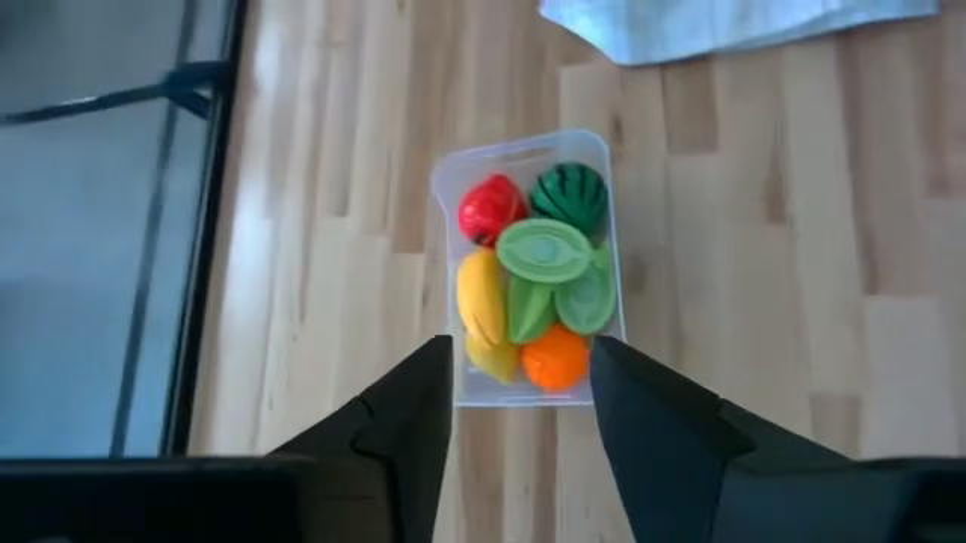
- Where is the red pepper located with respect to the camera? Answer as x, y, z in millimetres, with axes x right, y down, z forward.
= (4, -55, 403)
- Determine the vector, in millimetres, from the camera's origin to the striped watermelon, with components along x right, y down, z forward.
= (63, -62, 371)
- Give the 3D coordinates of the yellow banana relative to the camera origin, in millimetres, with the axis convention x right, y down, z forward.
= (-5, 25, 381)
